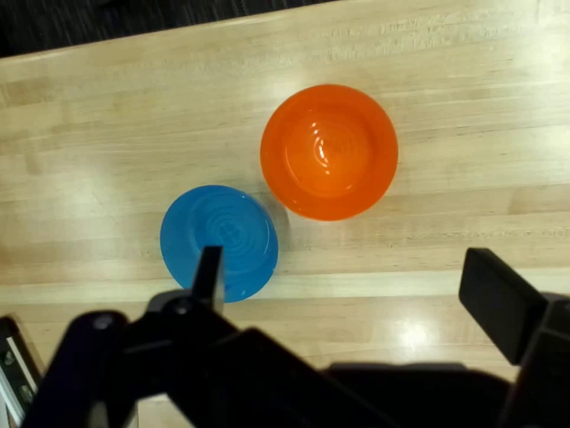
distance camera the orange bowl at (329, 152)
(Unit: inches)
16.9 inches
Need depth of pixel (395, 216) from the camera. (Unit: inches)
17.2 inches
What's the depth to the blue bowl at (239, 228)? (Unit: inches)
18.0 inches
